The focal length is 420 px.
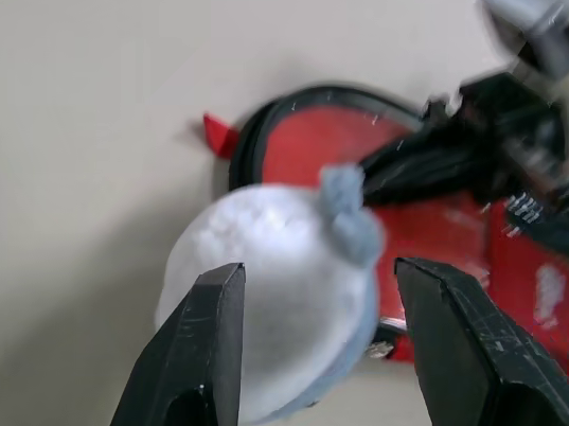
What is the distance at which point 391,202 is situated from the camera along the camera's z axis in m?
0.210

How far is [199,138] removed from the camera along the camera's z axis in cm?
20.9

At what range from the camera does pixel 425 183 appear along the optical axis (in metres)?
0.200

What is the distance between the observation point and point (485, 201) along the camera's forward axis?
0.692ft

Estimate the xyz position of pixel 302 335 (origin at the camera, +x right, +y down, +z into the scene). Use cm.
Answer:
(0.5, 3.4, 11.4)

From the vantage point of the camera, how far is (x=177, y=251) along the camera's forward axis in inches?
5.10

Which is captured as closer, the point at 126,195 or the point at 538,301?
the point at 126,195

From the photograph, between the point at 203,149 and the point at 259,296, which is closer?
the point at 259,296

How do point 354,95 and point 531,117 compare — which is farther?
point 354,95

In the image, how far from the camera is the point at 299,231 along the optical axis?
4.83 inches

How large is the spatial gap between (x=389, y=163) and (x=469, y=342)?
5.89 inches

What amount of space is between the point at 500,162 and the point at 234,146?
0.122m

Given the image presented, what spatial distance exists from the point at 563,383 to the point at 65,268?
0.504 ft

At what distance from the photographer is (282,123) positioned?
0.217 metres

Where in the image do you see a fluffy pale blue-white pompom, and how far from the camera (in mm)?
[279, 286], 117 mm

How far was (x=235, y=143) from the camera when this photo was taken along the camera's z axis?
0.199 meters

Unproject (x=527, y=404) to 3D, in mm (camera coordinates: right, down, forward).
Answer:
(35, 28, 59)

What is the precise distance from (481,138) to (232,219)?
0.427 feet
